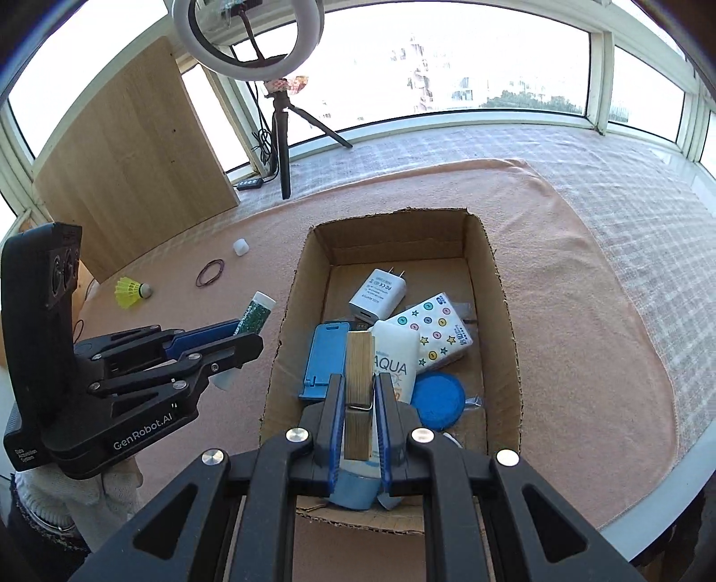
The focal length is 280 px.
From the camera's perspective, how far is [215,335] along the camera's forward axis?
0.17 m

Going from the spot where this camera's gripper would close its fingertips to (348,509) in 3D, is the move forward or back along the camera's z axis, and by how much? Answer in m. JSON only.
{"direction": "forward", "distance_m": 0.035}

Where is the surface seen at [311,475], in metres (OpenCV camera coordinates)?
(-0.013, 0.044, 0.064)

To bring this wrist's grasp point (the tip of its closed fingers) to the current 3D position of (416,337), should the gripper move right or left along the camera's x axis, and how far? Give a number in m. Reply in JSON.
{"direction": "right", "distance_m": 0.043}

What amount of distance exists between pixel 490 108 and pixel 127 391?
0.77 metres

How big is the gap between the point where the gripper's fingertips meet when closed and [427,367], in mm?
98

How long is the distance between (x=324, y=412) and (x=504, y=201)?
1.209 ft

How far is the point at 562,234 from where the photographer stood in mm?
272

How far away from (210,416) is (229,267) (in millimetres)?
221

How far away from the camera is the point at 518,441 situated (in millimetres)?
132

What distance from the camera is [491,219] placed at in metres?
0.31

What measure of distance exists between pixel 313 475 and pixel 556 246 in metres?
0.34

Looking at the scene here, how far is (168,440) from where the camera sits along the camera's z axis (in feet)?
0.83

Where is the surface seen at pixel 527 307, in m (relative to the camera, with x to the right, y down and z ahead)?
(0.169, -0.003, 0.240)

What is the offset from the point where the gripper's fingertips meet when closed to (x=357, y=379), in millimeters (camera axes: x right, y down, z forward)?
(-2, -7, -11)

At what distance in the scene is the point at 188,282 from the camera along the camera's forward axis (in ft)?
1.29

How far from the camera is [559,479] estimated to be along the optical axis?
15.2 centimetres

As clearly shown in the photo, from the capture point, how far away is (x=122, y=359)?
0.405 feet

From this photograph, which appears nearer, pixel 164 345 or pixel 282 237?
pixel 164 345

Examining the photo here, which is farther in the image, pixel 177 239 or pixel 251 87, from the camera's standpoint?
pixel 177 239

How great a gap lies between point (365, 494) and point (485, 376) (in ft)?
0.44

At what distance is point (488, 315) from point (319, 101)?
554mm

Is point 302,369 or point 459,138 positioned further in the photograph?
point 459,138

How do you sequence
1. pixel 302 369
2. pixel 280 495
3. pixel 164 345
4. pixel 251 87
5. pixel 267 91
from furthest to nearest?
pixel 251 87
pixel 267 91
pixel 302 369
pixel 164 345
pixel 280 495

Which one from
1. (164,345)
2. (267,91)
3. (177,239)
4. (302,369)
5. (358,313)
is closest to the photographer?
(164,345)

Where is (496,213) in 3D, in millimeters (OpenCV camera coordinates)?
(181, -128, 314)

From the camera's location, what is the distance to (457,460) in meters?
0.06
